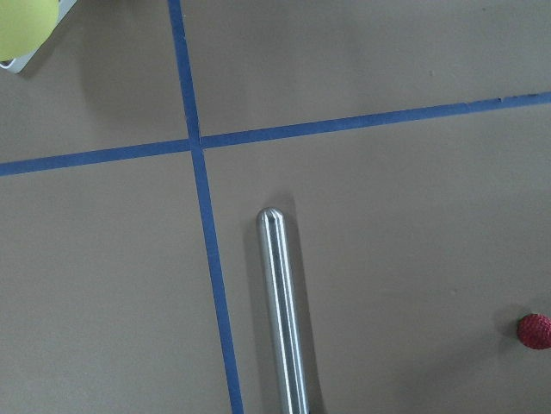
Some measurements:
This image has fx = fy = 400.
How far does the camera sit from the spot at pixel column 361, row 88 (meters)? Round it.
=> Depth: 0.34 m.
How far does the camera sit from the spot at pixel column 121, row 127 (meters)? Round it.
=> Depth: 0.32 m.
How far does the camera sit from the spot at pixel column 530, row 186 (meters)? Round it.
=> Depth: 0.36 m.
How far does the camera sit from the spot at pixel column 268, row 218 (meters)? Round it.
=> Depth: 0.33 m.
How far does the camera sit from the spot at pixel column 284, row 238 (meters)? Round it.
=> Depth: 0.33 m.
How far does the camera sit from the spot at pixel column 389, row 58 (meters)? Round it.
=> Depth: 0.34 m.
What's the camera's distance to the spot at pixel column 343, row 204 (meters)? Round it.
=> Looks like 0.34 m.
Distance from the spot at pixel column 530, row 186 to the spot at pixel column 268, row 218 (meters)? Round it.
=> It comes to 0.24 m.
